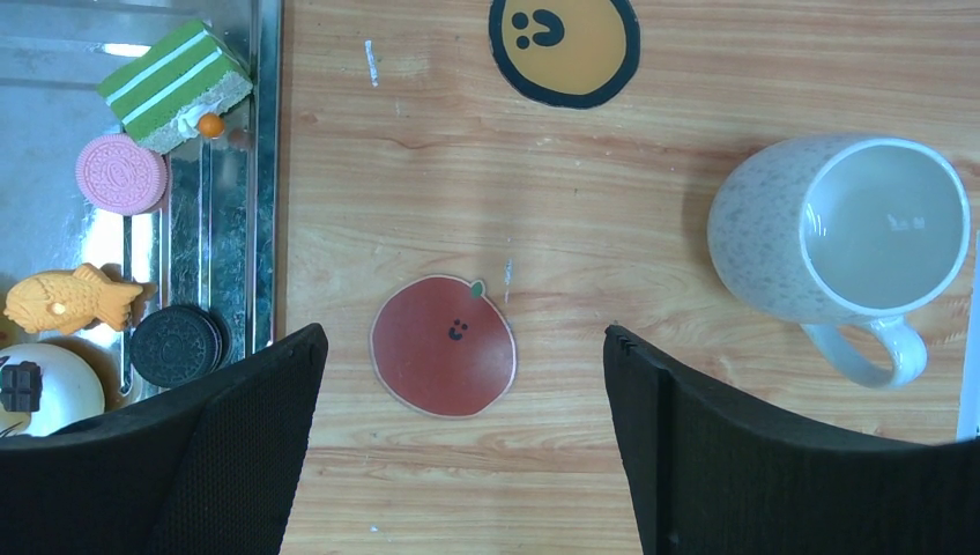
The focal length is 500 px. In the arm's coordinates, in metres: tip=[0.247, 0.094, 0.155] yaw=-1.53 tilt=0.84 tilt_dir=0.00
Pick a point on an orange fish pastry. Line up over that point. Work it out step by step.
Orange fish pastry: pixel (59, 300)
Spot straight below the gripper: (464, 300)
Offset right in the picture ≈ -0.217 m
Offset up in the picture ≈ 0.001 m
Picture right, in the arm's axes = (cos(yaw), sin(yaw)) = (cos(-1.53), sin(-1.53)) = (0.041, -0.999)
Picture up, in the arm's axes = (-sin(yaw), cos(yaw)) = (0.999, 0.041)
Move = offset right × picture right + offset up × picture up = -0.217 × (0.041, -0.999) + 0.001 × (0.999, 0.041) = (-0.008, 0.217) m
New position = tip + move = (0.247, 0.094) + (-0.008, 0.217) = (0.239, 0.311) m
Length of the move = √((-0.008)² + 0.217²) = 0.217 m
Lined up to begin with (within 0.02 m)? 0.217 ≥ 0.02, so no
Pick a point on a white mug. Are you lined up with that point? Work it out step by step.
White mug: pixel (838, 220)
Spot straight below the gripper: (464, 300)
Offset right in the picture ≈ 0.211 m
Offset up in the picture ≈ 0.047 m
Picture right, in the arm's axes = (cos(yaw), sin(yaw)) = (cos(-1.53), sin(-1.53)) = (0.041, -0.999)
Picture up, in the arm's axes = (-sin(yaw), cos(yaw)) = (0.999, 0.041)
Move = offset right × picture right + offset up × picture up = 0.211 × (0.041, -0.999) + 0.047 × (0.999, 0.041) = (0.056, -0.209) m
New position = tip + move = (0.247, 0.094) + (0.056, -0.209) = (0.303, -0.115) m
Length of the move = √(0.056² + (-0.209)²) = 0.216 m
Lined up (within 0.02 m)? 0.216 ≥ 0.02, so no
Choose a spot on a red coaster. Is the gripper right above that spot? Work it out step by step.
Red coaster: pixel (444, 349)
Spot straight below the gripper: (464, 300)
Offset right in the picture ≈ -0.012 m
Offset up in the picture ≈ -0.030 m
Picture right, in the arm's axes = (cos(yaw), sin(yaw)) = (cos(-1.53), sin(-1.53)) = (0.041, -0.999)
Picture up, in the arm's axes = (-sin(yaw), cos(yaw)) = (0.999, 0.041)
Move = offset right × picture right + offset up × picture up = -0.012 × (0.041, -0.999) + (-0.030) × (0.999, 0.041) = (-0.030, 0.011) m
New position = tip + move = (0.247, 0.094) + (-0.030, 0.011) = (0.217, 0.105) m
Length of the move = √((-0.030)² + 0.011²) = 0.032 m
Lined up (within 0.02 m)? 0.032 ≥ 0.02, so no
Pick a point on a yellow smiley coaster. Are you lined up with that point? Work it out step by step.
Yellow smiley coaster: pixel (563, 41)
Spot straight below the gripper: (464, 300)
Offset right in the picture ≈ 0.056 m
Offset up in the picture ≈ 0.150 m
Picture right, in the arm's axes = (cos(yaw), sin(yaw)) = (cos(-1.53), sin(-1.53)) = (0.041, -0.999)
Picture up, in the arm's axes = (-sin(yaw), cos(yaw)) = (0.999, 0.041)
Move = offset right × picture right + offset up × picture up = 0.056 × (0.041, -0.999) + 0.150 × (0.999, 0.041) = (0.152, -0.050) m
New position = tip + move = (0.247, 0.094) + (0.152, -0.050) = (0.399, 0.044) m
Length of the move = √(0.152² + (-0.050)²) = 0.160 m
Lined up (within 0.02 m)? 0.160 ≥ 0.02, so no
